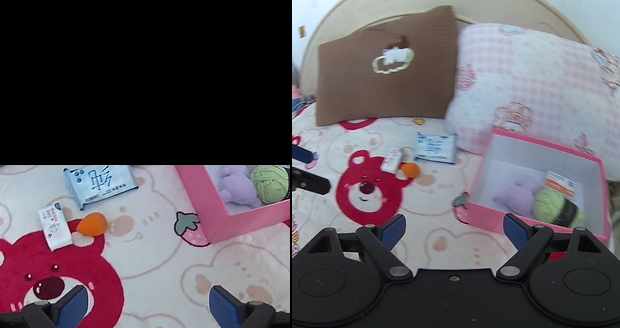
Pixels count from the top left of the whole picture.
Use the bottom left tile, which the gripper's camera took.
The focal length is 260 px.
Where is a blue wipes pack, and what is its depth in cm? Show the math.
Position in the image: (99, 181)
Edges: (70, 190), (129, 167)
Apparent span = sqrt((129 - 70)**2 + (190 - 167)**2) = 63 px
True span ~ 11.8 cm
Depth = focal length * true span / apparent span = 260 * 11.8 / 63 = 48.7 cm
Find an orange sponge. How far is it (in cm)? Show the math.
Position in the image: (92, 225)
Edges: (78, 224), (107, 224)
Apparent span = 107 - 78 = 29 px
True span ~ 5.0 cm
Depth = focal length * true span / apparent span = 260 * 5.0 / 29 = 44.8 cm
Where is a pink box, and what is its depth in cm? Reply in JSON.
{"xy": [265, 219], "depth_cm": 42.0}
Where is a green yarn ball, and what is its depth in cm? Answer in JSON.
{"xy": [276, 182], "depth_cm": 43.4}
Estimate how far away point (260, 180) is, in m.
0.455
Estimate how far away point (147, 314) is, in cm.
39.1
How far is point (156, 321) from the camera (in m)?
0.385
